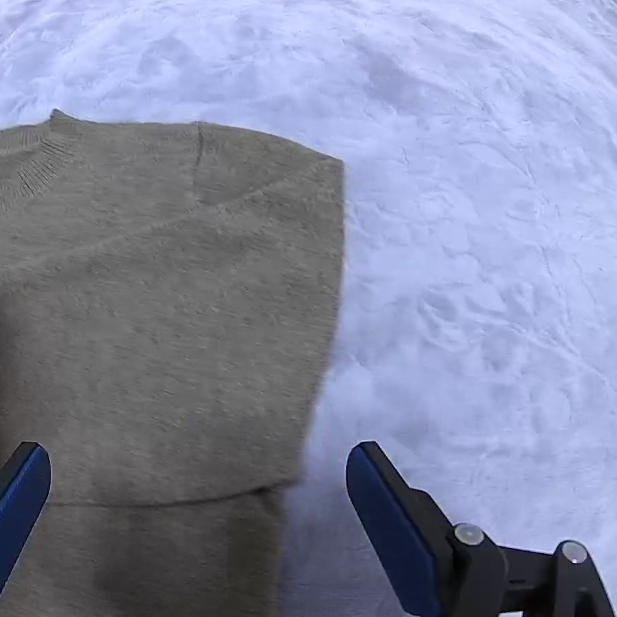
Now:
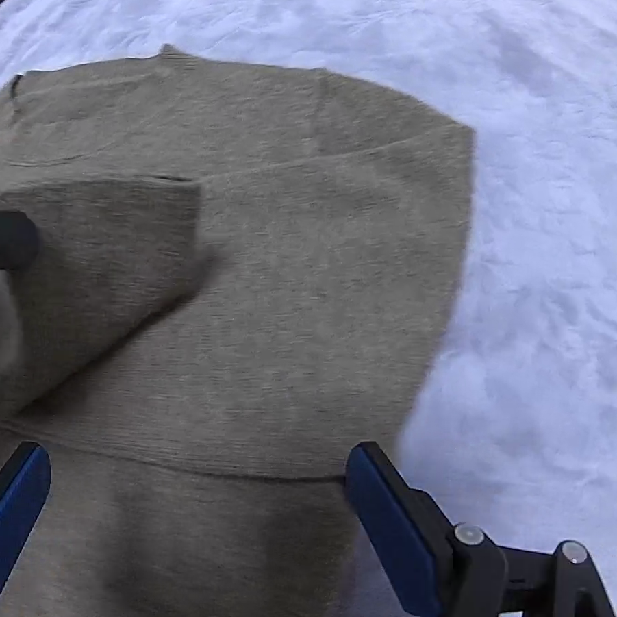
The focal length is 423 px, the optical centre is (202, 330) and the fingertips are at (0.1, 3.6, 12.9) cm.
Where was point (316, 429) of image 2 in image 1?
[227, 453]
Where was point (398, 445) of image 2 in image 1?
[304, 454]
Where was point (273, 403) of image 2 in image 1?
[187, 437]
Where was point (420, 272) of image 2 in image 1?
[302, 303]
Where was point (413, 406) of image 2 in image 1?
[310, 420]
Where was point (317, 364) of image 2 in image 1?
[220, 398]
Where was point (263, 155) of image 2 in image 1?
[152, 213]
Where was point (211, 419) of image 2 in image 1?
[136, 459]
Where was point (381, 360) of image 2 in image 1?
[275, 386]
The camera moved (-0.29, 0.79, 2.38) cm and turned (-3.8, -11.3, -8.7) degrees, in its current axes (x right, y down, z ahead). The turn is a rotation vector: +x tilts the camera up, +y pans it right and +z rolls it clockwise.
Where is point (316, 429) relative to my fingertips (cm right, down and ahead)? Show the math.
In image 1: (227, 453)
Lens distortion: too large to triangulate
Estimated depth: about 14.6 cm
Right of the camera: about 4.1 cm
Down from the camera: about 3.5 cm
Offset = (right, down, depth) - fingertips = (4.1, 3.5, 14.6) - (0.1, 3.6, 12.9) = (4.0, -0.1, 1.7) cm
Between the fingers? no
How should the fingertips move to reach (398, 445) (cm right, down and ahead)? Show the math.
In image 1: (304, 454)
Lens distortion: too large to triangulate
Estimated depth: about 13.6 cm
Right of the camera: about 7.0 cm
Down from the camera: about 4.1 cm
Offset = (right, down, depth) - fingertips = (7.0, 4.1, 13.6) - (0.1, 3.6, 12.9) = (6.9, 0.5, 0.7) cm
Between the fingers? no
